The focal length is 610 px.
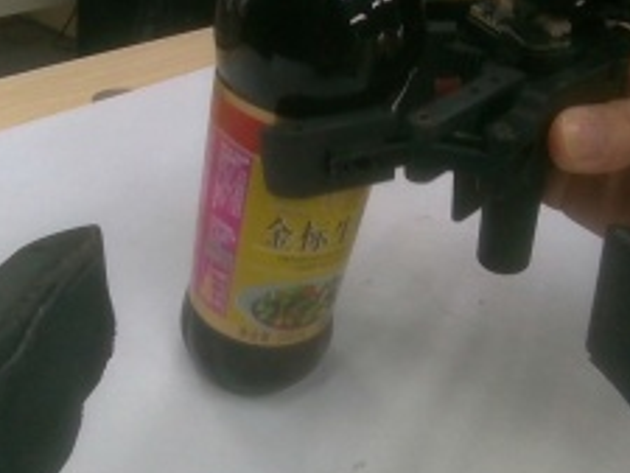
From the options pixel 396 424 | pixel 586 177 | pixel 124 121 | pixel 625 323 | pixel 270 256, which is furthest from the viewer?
pixel 124 121

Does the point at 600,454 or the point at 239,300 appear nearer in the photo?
the point at 239,300

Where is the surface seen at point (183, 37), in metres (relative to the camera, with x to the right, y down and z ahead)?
(-0.135, -0.204, 0.611)

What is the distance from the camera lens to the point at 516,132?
0.17 m

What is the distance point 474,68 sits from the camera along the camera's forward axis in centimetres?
21.0

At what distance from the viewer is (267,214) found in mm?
197

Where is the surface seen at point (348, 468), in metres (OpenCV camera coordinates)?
(0.013, 0.091, 0.242)

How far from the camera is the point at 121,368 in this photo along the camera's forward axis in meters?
0.26

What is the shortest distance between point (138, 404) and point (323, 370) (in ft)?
0.27

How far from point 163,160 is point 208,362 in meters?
0.18

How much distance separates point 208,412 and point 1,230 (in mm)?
150

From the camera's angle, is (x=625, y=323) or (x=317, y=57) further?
(x=317, y=57)

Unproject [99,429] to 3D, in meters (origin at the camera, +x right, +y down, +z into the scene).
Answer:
(-0.083, 0.074, 0.231)

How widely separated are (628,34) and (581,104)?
0.108 feet

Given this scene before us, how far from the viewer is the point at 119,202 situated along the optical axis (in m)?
0.34

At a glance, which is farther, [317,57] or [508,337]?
[508,337]

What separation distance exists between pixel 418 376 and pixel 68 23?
213.4 cm

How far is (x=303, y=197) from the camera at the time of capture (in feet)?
0.58

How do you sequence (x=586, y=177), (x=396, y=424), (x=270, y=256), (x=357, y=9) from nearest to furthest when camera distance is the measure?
(x=357, y=9), (x=270, y=256), (x=586, y=177), (x=396, y=424)

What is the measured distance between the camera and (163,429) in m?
0.24

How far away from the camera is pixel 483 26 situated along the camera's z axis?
20.9 centimetres

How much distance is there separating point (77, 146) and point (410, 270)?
8.66 inches

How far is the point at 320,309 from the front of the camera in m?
0.23
